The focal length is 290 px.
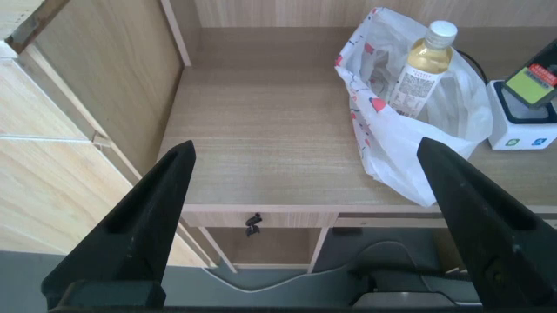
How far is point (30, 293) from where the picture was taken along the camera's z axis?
3.490 feet

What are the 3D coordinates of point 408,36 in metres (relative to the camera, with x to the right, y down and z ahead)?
(0.243, -0.240, 0.543)

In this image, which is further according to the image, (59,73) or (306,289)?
(306,289)

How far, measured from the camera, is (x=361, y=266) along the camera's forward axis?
1.085m

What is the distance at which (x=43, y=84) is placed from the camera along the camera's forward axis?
0.990 ft

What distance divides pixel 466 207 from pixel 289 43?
0.641 meters

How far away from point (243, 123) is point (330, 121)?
0.162 m

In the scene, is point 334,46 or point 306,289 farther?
point 306,289

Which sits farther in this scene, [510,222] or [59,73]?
[59,73]

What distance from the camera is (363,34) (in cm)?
51.9

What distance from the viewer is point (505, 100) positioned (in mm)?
485

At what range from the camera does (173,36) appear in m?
0.579

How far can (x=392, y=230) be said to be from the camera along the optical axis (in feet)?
3.815

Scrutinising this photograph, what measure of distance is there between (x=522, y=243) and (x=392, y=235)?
117.2 centimetres

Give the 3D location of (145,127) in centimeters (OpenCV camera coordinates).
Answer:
(-23.4, -6.2, 49.9)

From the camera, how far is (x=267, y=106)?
1.831ft

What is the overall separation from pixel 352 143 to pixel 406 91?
121 mm

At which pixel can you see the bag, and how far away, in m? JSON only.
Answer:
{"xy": [409, 149], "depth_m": 0.402}
